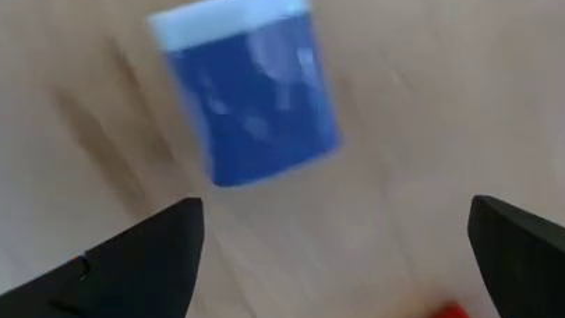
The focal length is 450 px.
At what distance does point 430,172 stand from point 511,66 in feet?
0.115

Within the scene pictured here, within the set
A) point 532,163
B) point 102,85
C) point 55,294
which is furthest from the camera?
point 532,163

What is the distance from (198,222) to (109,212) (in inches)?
1.05

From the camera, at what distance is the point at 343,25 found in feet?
0.351

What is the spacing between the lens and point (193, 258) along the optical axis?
0.330ft

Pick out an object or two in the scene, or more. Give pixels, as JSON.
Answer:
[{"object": "blue clip", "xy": [253, 78]}]

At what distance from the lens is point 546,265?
78 millimetres

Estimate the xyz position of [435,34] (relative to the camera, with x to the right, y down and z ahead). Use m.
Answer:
(0.038, -0.031, 0.110)

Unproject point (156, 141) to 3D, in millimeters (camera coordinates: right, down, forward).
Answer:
(-30, -4, 111)

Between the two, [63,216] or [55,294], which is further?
[63,216]

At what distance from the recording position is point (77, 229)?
0.115 m

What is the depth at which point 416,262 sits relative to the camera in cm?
13.1

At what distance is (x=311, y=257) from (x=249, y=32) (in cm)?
6.8

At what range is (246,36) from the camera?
8.3 cm

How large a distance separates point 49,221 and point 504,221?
4.13 inches

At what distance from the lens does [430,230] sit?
12.8cm

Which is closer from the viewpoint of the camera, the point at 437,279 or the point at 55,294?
the point at 55,294

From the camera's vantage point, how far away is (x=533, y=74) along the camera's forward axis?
4.61 inches
